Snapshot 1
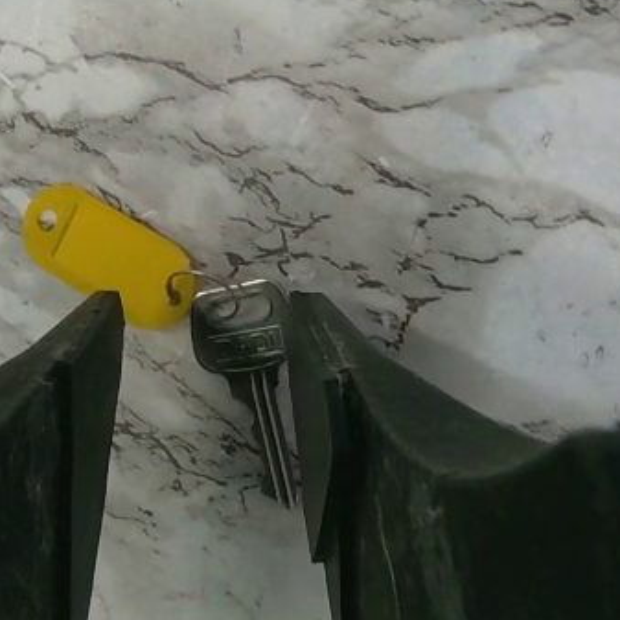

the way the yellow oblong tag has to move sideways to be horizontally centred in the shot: right.
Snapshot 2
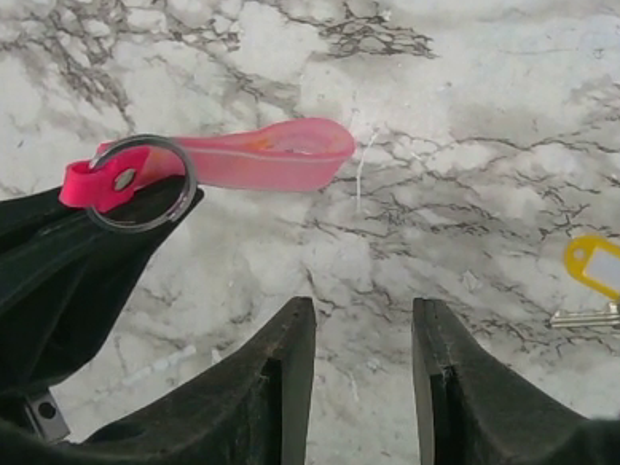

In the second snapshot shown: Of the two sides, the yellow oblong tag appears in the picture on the right.
